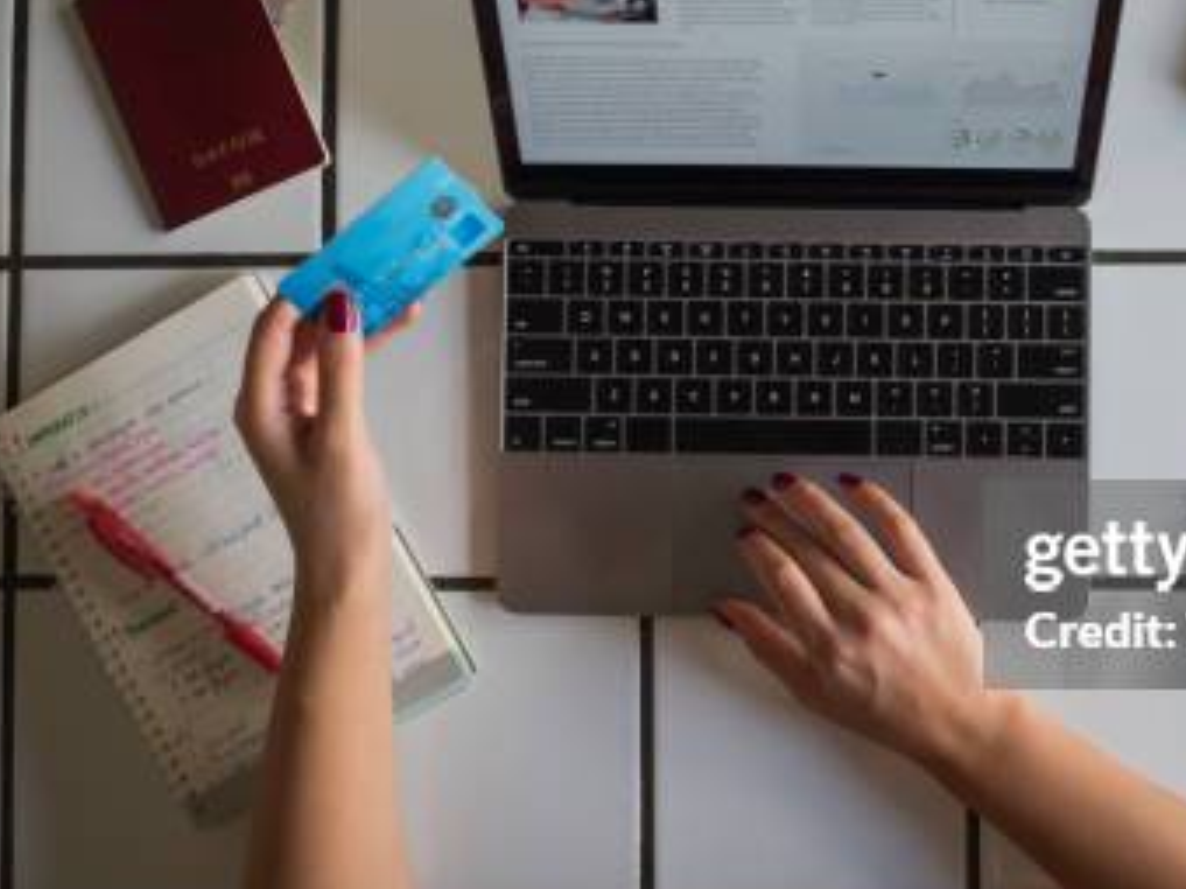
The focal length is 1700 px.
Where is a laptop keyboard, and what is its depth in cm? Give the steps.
Pixel: (799, 351)
Endpoints: (512, 344), (1086, 351)
Apparent span = sqrt((1086 - 512)**2 + (351 - 344)**2) = 574 px
Actual span ~ 26.2 cm
Depth = focal length * actual span / apparent span = 1700 * 26.2 / 574 = 77.6 cm
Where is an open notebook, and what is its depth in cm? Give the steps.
Pixel: (204, 530)
Endpoints: (99, 362), (253, 796)
Apparent span = sqrt((253 - 99)**2 + (796 - 362)**2) = 461 px
Actual span ~ 21.2 cm
Depth = focal length * actual span / apparent span = 1700 * 21.2 / 461 = 78.2 cm
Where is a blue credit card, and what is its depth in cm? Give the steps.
Pixel: (397, 246)
Endpoints: (295, 306), (477, 197)
Apparent span = sqrt((477 - 295)**2 + (306 - 197)**2) = 212 px
Actual span ~ 9.4 cm
Depth = focal length * actual span / apparent span = 1700 * 9.4 / 212 = 75.4 cm
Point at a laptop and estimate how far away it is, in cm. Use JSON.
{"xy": [781, 211], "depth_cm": 78.2}
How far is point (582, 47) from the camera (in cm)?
71.7
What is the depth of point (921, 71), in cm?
72.3
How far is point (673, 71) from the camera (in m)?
0.73
